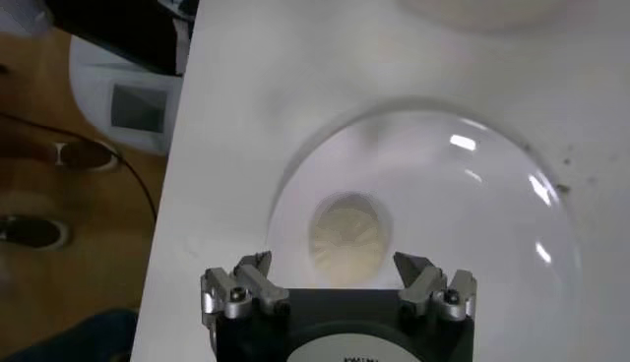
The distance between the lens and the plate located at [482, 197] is 0.345 meters.
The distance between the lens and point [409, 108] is 0.364 meters.
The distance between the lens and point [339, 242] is 0.333 meters.
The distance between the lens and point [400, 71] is 0.368 meters.
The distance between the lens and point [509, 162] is 0.336 meters.
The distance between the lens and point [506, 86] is 0.358 meters.
